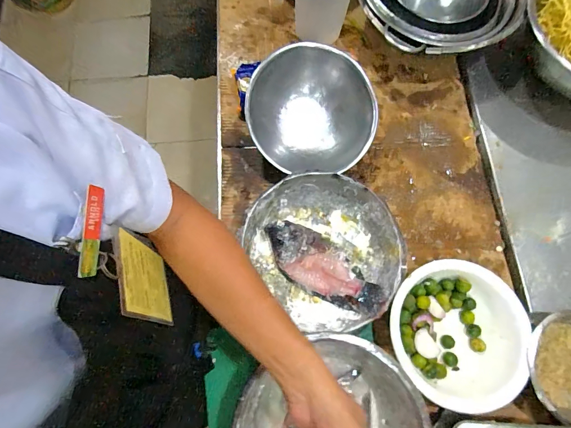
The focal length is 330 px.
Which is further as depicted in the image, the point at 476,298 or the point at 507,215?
the point at 507,215

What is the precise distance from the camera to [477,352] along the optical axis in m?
0.59

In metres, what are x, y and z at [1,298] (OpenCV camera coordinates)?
(-0.175, 0.052, 0.201)

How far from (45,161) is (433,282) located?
0.58 metres

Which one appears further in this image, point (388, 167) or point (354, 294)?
point (388, 167)

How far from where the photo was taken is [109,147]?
28.4cm

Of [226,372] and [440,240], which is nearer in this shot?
[226,372]

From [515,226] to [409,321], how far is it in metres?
0.31

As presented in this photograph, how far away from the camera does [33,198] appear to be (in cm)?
21.8

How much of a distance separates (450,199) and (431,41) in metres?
0.32

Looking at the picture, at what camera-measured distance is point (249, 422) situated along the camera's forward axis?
0.50 m

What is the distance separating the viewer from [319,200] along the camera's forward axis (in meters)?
0.65

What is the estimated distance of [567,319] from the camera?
1.785ft

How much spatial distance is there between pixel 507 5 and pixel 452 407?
76.7 centimetres

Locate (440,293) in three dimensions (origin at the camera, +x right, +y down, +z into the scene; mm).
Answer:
(280, 144, 590)

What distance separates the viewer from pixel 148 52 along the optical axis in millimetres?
1904

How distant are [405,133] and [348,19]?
12.82 inches

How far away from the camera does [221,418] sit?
53.9 centimetres

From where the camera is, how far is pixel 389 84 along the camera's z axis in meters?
0.76

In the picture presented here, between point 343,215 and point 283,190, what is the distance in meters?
0.13

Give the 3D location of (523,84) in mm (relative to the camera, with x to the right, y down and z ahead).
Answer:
(510, -277, 700)
